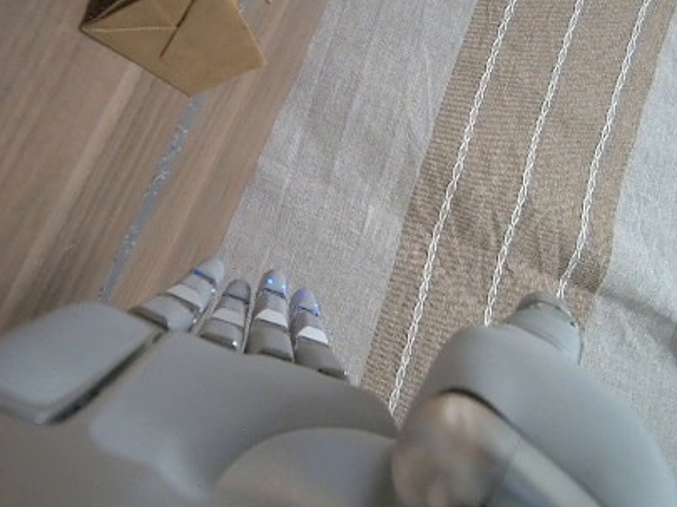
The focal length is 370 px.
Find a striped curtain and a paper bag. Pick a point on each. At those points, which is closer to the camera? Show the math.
Striped curtain: at (545, 153), depth ≈ 59.4 cm
Paper bag: at (176, 14), depth ≈ 17.2 cm
Comparison: 17.2 < 59.4
Closer: paper bag
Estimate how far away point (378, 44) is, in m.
0.584
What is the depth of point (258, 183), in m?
0.547
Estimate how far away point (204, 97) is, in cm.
29.7
